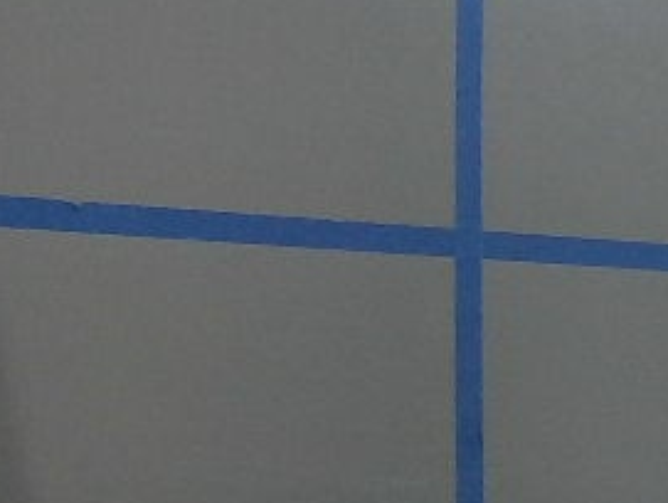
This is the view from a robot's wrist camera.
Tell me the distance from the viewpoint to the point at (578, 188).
Roughly 16.2 in.

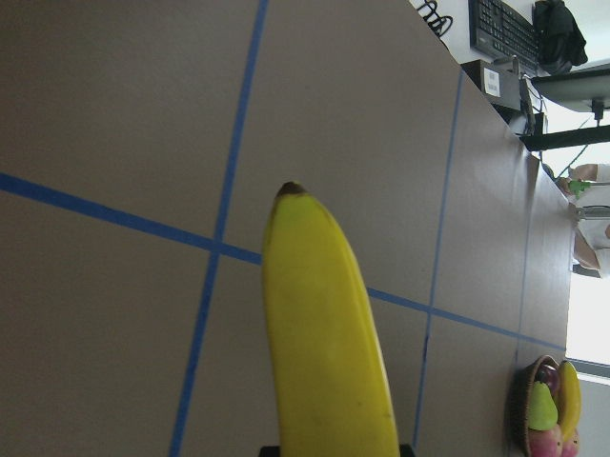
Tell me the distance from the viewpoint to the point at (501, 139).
Roughly 33.7 in.

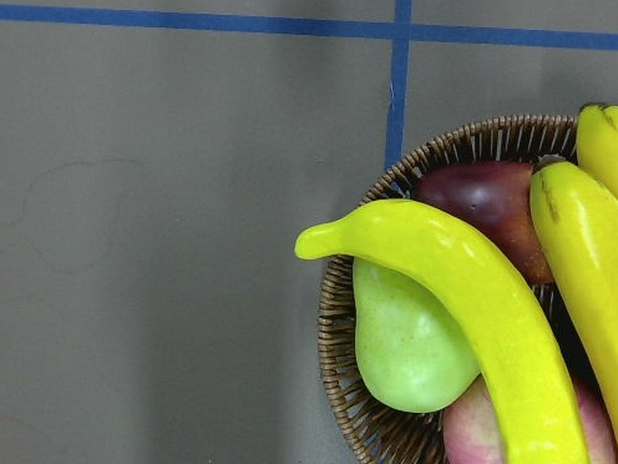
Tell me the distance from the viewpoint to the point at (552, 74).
Roughly 13.6 in.

